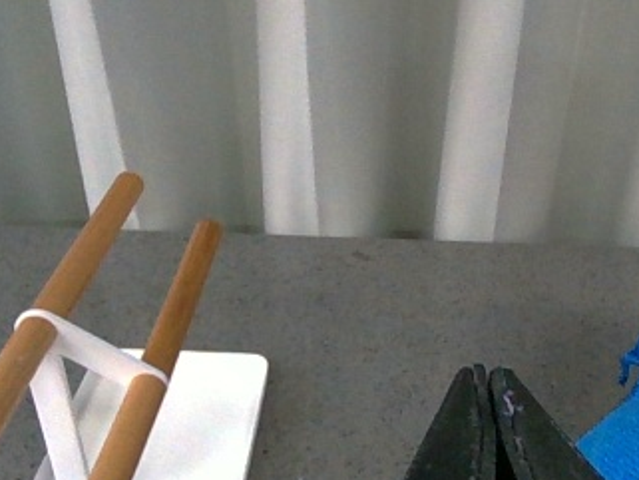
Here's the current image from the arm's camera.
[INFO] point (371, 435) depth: 0.464 m
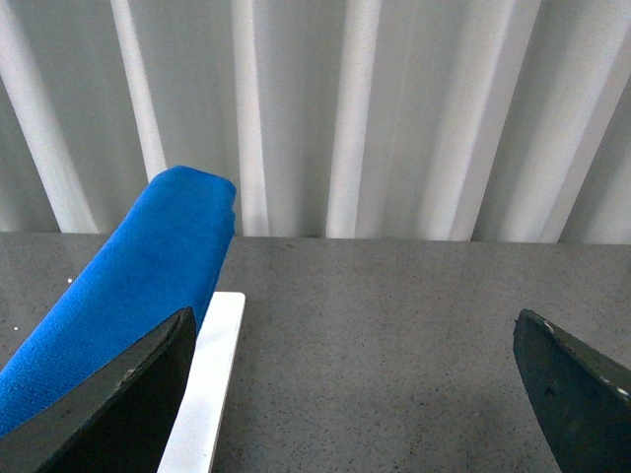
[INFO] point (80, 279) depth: 0.272 m
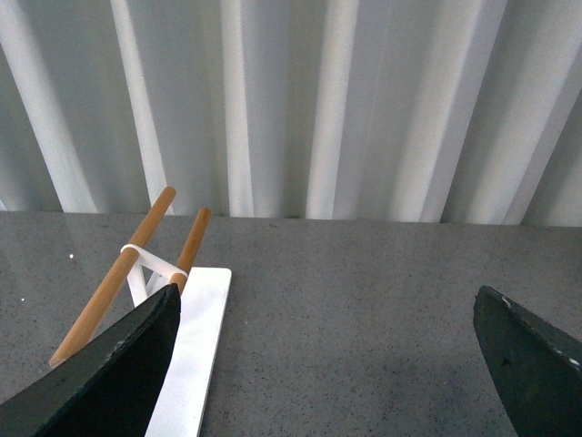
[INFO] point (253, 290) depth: 0.498 m
